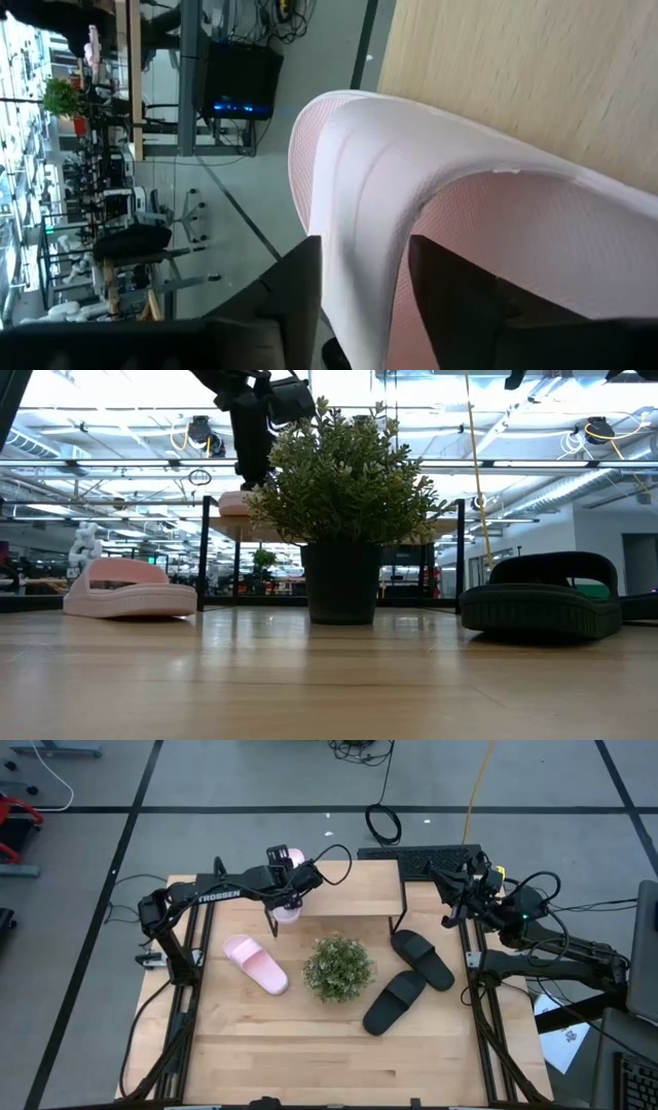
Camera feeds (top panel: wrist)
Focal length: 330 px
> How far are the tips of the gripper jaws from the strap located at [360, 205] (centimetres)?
1.3 centimetres
